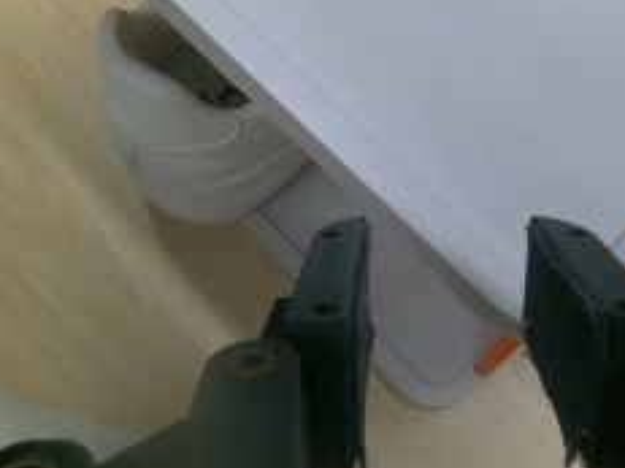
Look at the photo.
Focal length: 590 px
**Question:** For this image, is the camera closer to point (574,396) or not, when compared with point (588,185)?
**Answer:** yes

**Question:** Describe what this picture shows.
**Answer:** A white shoe is partly tucked under a flat white panel with another white panel below it, on a light wood-grain surface, with dark gripper fingers in the foreground.

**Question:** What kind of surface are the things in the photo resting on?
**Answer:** A light wood-grain surface

**Question:** Can you tell how far the spot located at (528,55) is from the camera? Measure in inches.
**Answer:** 5.6 inches

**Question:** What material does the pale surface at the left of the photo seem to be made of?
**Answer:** Wood or wood-effect laminate

**Question:** Does point (139,120) or point (263,198) sit farther from the camera?
**Answer:** point (263,198)

**Question:** In this picture, how far from the camera is point (185,215)? Measure in inches.
**Answer:** 11.4 inches

